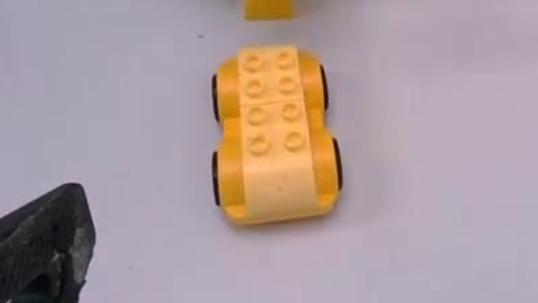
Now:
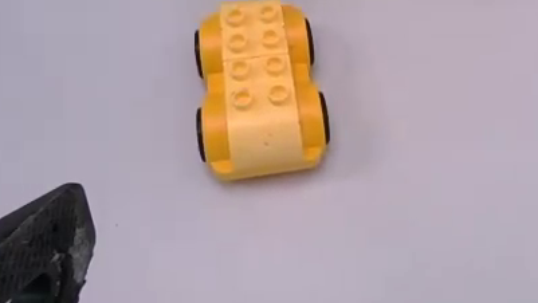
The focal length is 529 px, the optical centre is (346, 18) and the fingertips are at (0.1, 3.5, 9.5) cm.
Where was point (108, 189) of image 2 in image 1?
[121, 229]
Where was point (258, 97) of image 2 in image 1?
[273, 143]
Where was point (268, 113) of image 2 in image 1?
[283, 159]
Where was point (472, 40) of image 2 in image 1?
[485, 90]
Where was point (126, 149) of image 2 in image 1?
[142, 191]
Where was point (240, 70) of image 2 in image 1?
[257, 115]
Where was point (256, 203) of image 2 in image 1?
[269, 247]
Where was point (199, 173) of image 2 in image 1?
[212, 217]
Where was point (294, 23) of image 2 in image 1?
[309, 70]
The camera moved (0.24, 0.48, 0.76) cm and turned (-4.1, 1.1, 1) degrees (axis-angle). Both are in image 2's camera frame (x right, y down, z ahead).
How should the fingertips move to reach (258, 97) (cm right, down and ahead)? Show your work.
Same point in image 1: (273, 143)
Lens distortion: small
Corrected for the turn = (273, 143) rotated by (4.1, -1.1, -1) degrees = (266, 105)
Shift in x = 266 − 258 = 8 px, too small to triangulate
Depth ≈ 23.7 cm
Right of the camera = (x − centre x) × depth ÷ focal length = (258 − 346) × 23.7 ÷ 529 = -3.9 cm
Down from the camera = (y − centre y) × depth ÷ focal length = (97 − 18) × 23.7 ÷ 529 = 3.5 cm
Offset = (right, down, depth) − fingertips = (-3.9, 3.5, 23.7) − (0.1, 3.5, 9.5) = (-4.0, 0.0, 14.2) cm
If I closed now, would that point be between the fingertips? no
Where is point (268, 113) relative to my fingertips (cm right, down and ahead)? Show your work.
Same point in image 1: (283, 159)
Lens distortion: small
Corrected for the turn = (283, 159) rotated by (4.1, -1.1, -1) degrees = (276, 121)
Shift in x = 276 − 268 = 8 px, too small to triangulate
Depth ≈ 23.3 cm
Right of the camera = (x − centre x) × depth ÷ focal length = (268 − 346) × 23.3 ÷ 529 = -3.4 cm
Down from the camera = (y − centre y) × depth ÷ focal length = (113 − 18) × 23.3 ÷ 529 = 4.2 cm
Offset = (right, down, depth) − fingertips = (-3.4, 4.2, 23.3) − (0.1, 3.5, 9.5) = (-3.5, 0.7, 13.8) cm
If I closed now, would that point be between the fingertips? no
